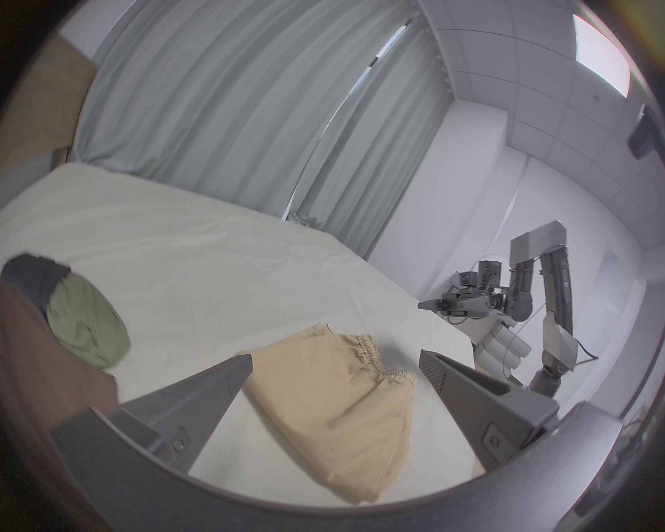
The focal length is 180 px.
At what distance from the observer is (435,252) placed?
190.3 cm

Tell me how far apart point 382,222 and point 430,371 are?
2.21m

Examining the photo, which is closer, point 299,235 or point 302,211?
point 299,235

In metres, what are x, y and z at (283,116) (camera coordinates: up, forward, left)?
(0.912, 0.882, 0.296)

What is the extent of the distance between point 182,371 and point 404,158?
225.7 cm

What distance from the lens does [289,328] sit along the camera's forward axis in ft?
1.12

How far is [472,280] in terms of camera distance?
0.31 m

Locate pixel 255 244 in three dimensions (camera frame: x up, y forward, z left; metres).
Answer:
(0.081, 0.627, 0.283)

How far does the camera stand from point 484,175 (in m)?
1.55

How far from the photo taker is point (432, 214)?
191.0cm

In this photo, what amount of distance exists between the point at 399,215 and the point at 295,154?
149.9 centimetres

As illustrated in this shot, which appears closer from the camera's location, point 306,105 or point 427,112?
point 306,105

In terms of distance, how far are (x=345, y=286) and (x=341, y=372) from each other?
43.4 cm

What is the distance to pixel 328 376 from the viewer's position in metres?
0.26

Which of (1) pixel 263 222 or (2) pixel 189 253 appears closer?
(2) pixel 189 253

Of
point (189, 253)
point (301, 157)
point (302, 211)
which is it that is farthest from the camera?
point (302, 211)

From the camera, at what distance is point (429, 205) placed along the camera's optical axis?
75.75 inches

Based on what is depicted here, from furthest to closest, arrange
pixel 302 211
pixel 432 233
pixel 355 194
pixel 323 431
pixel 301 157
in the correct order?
1. pixel 432 233
2. pixel 355 194
3. pixel 302 211
4. pixel 301 157
5. pixel 323 431

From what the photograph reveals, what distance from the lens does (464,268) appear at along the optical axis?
211.1 centimetres

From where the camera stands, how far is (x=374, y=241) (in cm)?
229.9

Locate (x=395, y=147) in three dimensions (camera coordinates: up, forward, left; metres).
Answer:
(1.189, 1.553, -0.637)

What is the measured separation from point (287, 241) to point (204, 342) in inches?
26.65

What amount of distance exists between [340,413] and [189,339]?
0.771ft
